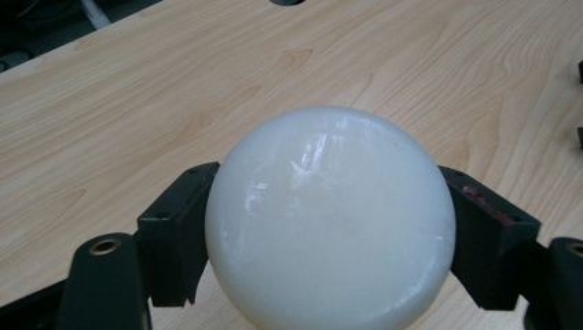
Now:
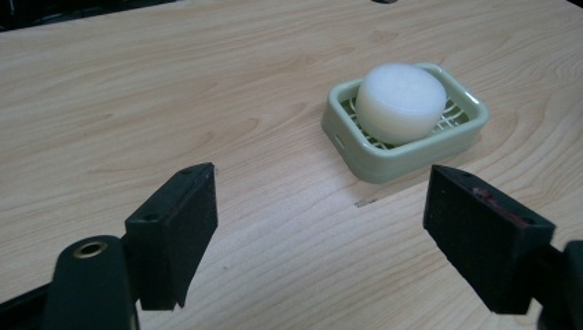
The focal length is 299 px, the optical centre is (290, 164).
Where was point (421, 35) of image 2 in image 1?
[342, 44]
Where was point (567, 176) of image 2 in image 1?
hidden
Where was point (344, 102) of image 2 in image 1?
hidden
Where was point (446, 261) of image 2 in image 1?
out of view
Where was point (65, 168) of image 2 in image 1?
out of view
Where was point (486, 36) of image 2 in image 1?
[419, 28]
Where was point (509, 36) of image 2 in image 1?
[446, 21]
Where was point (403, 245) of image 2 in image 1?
out of view
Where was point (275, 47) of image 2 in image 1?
[158, 109]
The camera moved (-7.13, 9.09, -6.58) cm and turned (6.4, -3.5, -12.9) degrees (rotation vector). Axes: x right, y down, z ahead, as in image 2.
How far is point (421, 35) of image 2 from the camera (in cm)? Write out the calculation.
In image 1: (342, 44)
Lens distortion: small
With the camera's turn undone = (342, 44) rotated by (-6.4, 3.5, 12.9) degrees = (380, 96)
Parallax in y = 96 − 35 = 61 px
Pixels from centre = 96 − 164 = -68 px
Depth = (focal length × move down − pixels from centre × move ahead) / parallax = (299 × 9.09 − (-68) × (-6.58)) / 61 = (2717.91 − 447.44) / 61 = 2270.47 / 61 = 37.2 cm
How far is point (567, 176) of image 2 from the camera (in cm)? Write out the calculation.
In image 1: hidden, so can't triangulate
Estimated depth ≈ 24.9 cm
